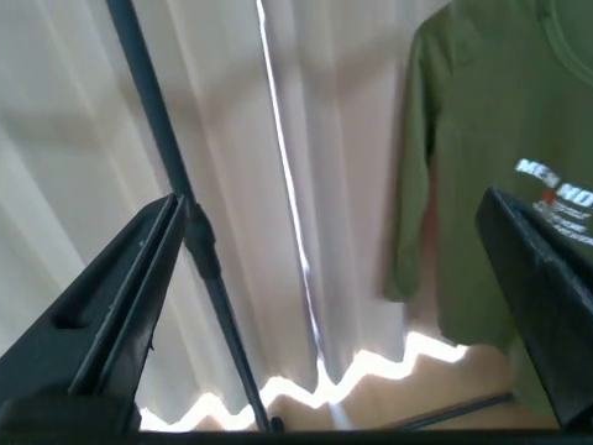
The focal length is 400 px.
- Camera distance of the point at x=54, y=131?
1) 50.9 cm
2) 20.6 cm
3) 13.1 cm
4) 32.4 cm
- 1
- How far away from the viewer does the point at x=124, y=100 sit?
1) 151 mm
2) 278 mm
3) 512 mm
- 3
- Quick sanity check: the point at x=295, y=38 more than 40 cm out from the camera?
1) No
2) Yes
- 2
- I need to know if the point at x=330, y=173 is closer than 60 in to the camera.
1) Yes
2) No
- 1
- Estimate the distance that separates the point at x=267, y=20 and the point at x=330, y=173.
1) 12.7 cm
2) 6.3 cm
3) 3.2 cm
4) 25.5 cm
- 4
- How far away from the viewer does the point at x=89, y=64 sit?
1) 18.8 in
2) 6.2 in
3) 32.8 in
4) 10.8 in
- 1
